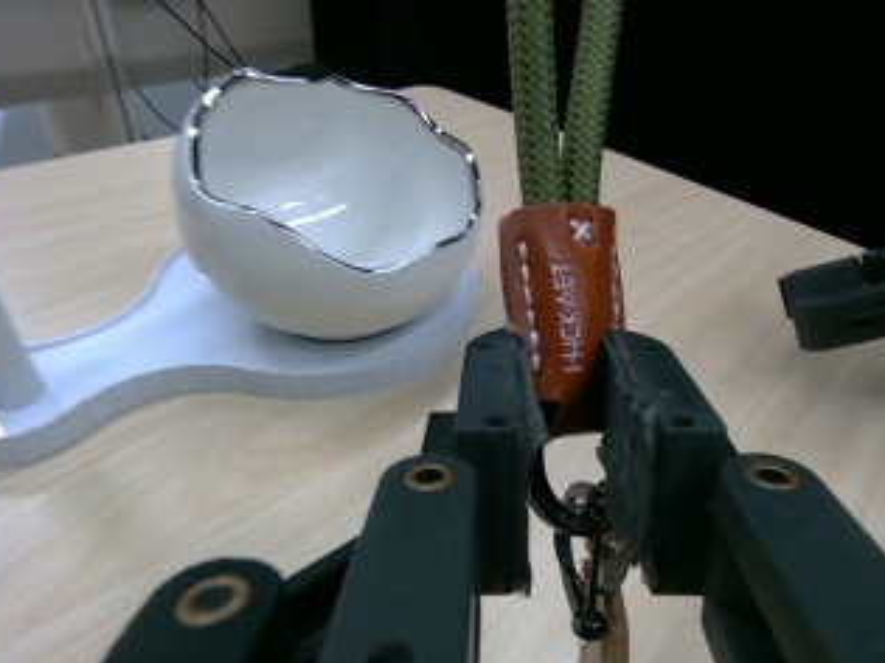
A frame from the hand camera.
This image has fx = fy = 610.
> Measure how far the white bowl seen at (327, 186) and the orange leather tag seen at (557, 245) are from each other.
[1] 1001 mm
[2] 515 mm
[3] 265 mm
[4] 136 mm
[3] 265 mm
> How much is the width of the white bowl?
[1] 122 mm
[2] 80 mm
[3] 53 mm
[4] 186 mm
[1] 122 mm
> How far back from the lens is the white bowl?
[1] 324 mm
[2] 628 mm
[1] 324 mm
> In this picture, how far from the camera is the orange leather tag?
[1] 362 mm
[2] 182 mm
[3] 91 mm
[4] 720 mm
[3] 91 mm
